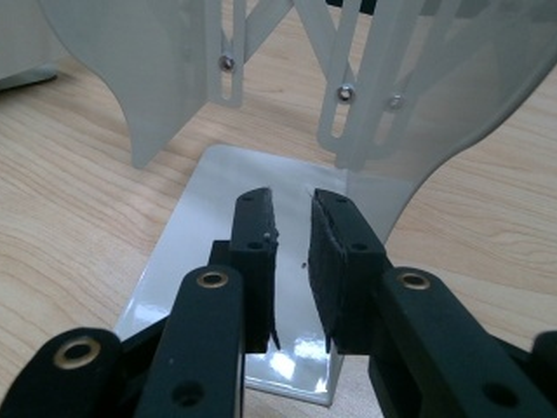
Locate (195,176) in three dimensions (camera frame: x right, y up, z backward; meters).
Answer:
(-0.047, 0.018, -0.212)

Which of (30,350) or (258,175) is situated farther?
(258,175)

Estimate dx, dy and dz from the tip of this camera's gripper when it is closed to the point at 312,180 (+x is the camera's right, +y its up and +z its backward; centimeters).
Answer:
(1.6, 2.3, -10.9)

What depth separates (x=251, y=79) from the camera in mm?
303

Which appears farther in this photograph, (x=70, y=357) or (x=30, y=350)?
(x=30, y=350)

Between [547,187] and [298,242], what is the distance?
17.1 cm

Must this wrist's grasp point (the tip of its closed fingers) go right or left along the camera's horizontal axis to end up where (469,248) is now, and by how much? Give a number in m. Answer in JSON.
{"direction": "right", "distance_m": 0.094}

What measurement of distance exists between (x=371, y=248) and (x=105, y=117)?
0.736 ft

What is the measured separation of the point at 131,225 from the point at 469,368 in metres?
0.163

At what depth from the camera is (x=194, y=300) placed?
6.5cm

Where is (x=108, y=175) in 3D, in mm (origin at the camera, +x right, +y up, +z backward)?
(-94, 19, -205)

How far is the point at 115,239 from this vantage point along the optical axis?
17.4 cm

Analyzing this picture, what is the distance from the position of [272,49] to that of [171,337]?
338 millimetres

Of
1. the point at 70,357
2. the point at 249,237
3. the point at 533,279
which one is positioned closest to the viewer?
the point at 70,357

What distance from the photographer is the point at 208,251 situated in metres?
0.175

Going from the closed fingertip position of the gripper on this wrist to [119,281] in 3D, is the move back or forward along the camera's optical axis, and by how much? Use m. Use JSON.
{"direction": "forward", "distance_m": 0.046}

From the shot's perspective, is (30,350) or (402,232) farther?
(402,232)

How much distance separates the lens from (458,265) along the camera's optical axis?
188 millimetres

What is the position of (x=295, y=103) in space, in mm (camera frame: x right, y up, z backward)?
(12, 79, -283)

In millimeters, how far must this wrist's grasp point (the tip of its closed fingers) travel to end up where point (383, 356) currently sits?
48

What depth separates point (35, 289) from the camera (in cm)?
15.1

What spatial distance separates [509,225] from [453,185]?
0.037 metres

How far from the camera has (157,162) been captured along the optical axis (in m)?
0.217

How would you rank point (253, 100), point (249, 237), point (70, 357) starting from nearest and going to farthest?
point (70, 357) → point (249, 237) → point (253, 100)

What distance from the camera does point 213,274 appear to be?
0.072 metres

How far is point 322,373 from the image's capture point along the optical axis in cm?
14.2

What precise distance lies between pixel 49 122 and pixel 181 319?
0.229 m
